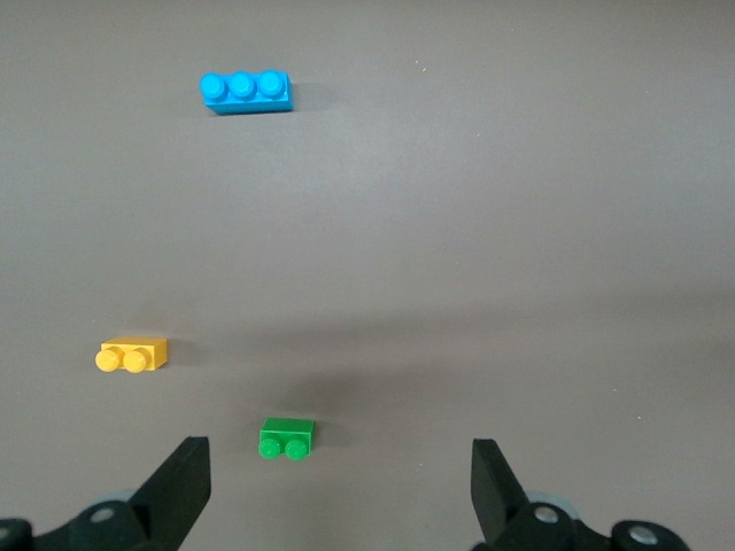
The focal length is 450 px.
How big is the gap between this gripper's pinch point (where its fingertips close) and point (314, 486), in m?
0.487

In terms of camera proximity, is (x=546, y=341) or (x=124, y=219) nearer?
(x=124, y=219)

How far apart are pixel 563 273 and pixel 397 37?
0.356 m

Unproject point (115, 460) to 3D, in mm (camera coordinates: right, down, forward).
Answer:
(-338, 239, 583)

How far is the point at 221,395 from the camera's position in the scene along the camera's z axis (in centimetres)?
57.6

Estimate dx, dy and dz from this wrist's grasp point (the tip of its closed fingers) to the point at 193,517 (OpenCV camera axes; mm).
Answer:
(-50, 18, -14)

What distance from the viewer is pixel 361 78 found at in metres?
0.532

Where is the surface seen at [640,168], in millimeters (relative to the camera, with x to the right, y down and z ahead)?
(338, -141, 555)

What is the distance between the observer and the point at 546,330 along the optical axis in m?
0.578

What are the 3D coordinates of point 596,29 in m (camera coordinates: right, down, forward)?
(0.272, -0.303, 0.532)

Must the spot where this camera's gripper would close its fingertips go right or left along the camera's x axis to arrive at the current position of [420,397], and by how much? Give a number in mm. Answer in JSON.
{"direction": "right", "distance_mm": 76}

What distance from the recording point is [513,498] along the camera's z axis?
0.119m

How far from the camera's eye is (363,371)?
0.578 m

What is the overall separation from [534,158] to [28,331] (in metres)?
0.672

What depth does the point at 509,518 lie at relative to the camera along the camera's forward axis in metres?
0.119

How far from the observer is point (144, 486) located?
12.7 cm

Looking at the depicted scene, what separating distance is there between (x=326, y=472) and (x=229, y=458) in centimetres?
13.1

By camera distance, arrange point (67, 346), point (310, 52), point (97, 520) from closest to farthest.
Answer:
point (97, 520) < point (310, 52) < point (67, 346)

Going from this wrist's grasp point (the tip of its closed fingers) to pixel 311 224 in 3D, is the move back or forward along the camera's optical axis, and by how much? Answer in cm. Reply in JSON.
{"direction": "forward", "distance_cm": 38.8}

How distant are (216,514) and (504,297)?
0.482m

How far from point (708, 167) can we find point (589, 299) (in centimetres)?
22.0

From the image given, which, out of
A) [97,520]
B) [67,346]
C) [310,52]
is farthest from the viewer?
[67,346]

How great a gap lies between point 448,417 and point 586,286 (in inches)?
9.74

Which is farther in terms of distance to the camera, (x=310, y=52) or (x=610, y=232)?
(x=610, y=232)

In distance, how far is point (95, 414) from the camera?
57.4cm

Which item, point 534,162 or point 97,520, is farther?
point 534,162

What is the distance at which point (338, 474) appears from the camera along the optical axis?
595 millimetres
